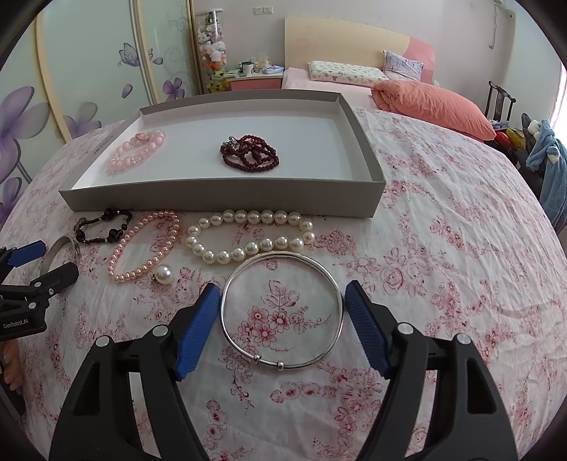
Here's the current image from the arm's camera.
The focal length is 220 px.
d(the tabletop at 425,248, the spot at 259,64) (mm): 2085
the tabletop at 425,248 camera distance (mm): 137
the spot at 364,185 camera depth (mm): 129
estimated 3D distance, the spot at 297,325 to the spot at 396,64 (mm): 2208
